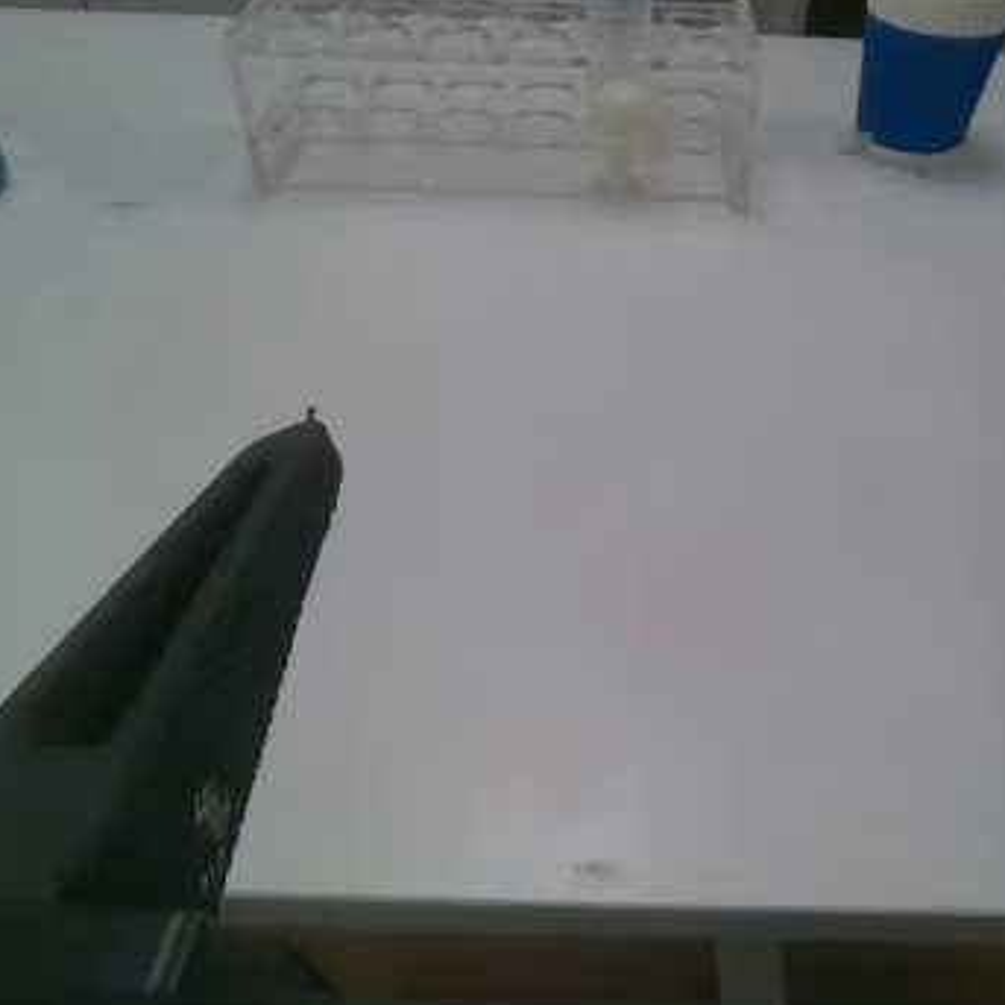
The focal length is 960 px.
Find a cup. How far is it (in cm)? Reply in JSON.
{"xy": [942, 10], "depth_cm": 44.6}
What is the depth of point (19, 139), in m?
0.495
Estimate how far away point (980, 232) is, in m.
0.455
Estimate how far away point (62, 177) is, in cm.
46.9
